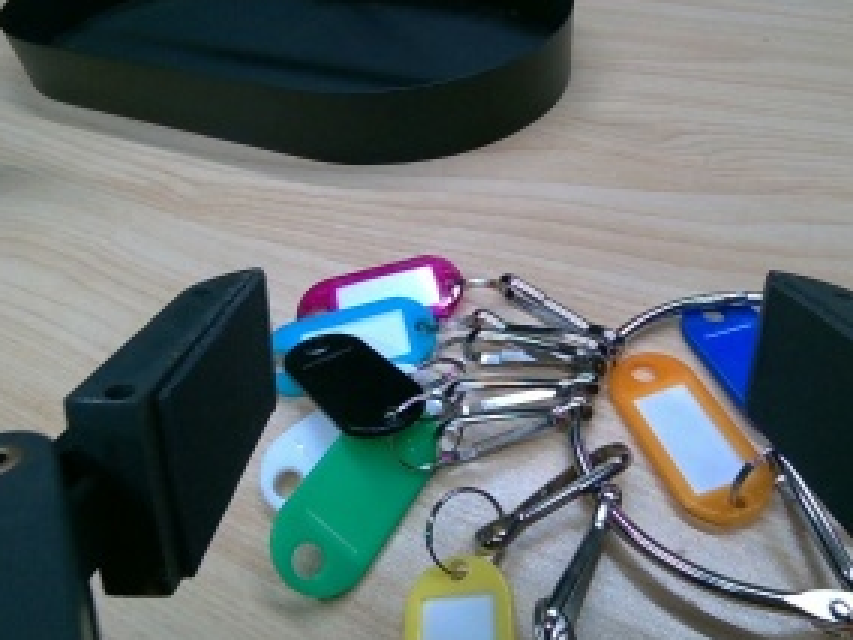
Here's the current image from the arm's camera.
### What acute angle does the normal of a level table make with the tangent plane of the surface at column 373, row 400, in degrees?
76°

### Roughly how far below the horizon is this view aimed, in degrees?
46°

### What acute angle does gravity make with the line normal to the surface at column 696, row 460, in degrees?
1°

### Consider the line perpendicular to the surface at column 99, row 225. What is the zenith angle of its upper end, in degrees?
0°

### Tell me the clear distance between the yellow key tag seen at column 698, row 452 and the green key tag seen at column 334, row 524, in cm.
4.4 centimetres

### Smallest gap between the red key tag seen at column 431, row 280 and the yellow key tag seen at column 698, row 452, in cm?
4.7 centimetres

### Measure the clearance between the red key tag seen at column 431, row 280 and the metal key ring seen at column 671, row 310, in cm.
4.4 centimetres

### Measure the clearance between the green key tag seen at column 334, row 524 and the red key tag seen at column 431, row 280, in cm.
4.0 centimetres

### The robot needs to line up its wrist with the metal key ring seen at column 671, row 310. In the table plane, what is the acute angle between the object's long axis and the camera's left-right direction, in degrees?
16°

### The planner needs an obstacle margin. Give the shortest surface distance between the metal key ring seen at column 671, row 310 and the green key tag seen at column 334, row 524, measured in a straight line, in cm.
5.1 centimetres

